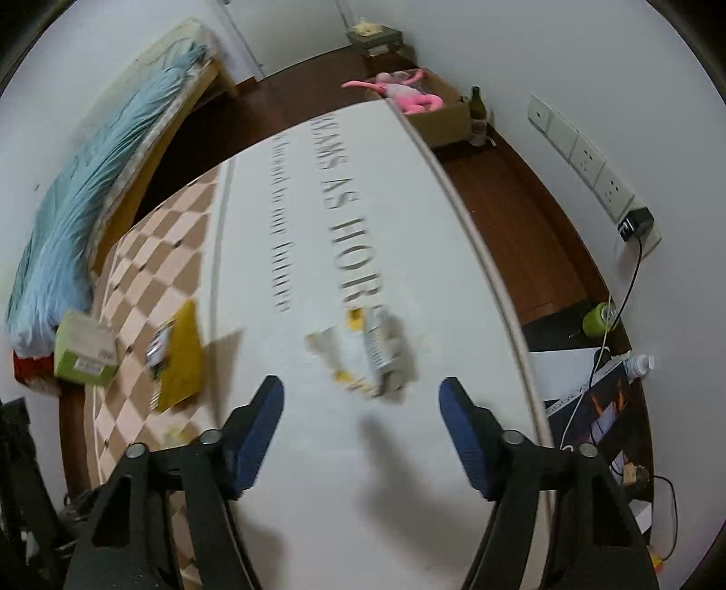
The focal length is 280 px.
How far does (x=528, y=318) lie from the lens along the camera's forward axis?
0.559 meters

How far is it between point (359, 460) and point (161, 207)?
1.497ft

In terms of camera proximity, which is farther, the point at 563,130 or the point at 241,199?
the point at 563,130

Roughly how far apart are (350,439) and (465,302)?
117mm

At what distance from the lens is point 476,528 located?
12.3 centimetres

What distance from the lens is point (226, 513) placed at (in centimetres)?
4.6

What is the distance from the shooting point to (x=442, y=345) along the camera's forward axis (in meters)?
0.172

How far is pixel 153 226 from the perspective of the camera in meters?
0.337

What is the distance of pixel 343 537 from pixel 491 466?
0.141 meters

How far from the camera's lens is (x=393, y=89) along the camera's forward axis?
0.719 meters

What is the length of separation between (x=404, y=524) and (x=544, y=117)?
2.515 ft

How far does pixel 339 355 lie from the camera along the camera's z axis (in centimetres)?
18.8

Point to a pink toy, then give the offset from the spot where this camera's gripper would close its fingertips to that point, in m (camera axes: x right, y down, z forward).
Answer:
[413,98], offset (0.168, -0.704, 0.564)

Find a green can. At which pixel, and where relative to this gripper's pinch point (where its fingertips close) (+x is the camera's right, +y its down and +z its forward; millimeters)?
(599, 320), offset (494, -12, 293)

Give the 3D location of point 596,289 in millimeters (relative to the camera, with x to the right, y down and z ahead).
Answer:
(562, -45, 492)

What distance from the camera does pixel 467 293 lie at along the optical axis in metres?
0.179

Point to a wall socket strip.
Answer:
(590, 168)

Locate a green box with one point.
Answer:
[86, 352]

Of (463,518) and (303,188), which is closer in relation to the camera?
(463,518)

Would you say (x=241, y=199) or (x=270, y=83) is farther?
(x=270, y=83)

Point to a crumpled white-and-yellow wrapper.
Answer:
[368, 354]

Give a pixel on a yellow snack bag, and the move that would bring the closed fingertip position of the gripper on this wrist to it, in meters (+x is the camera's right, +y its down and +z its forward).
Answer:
(179, 359), offset (-0.133, 0.000, 0.042)

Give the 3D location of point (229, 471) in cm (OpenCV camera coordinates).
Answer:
(-3.7, 4.6, 6.3)
